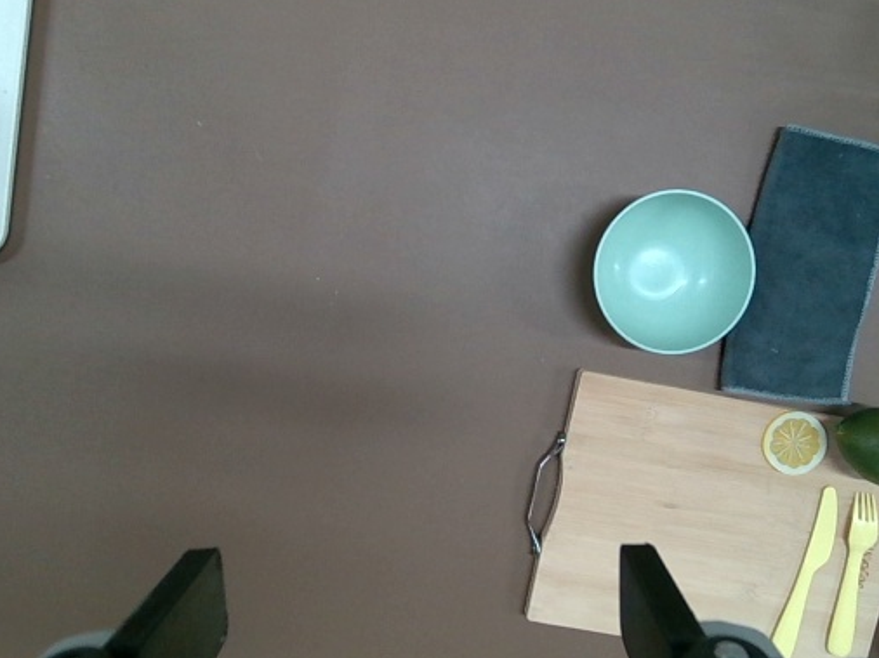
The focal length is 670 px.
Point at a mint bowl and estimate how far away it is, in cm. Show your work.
Position in the image: (673, 271)
Opposite edges: (674, 190), (674, 355)
Size in pixels = 355 - 190 = 165 px
True size ~ 13.5 cm
Distance from the camera = focal length * true size / size in pixels = 670 * 13.5 / 165 = 54.8 cm
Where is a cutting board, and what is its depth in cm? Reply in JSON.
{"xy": [690, 500], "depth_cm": 60.3}
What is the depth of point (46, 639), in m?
0.601
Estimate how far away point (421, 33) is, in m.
0.562
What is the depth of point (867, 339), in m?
0.605
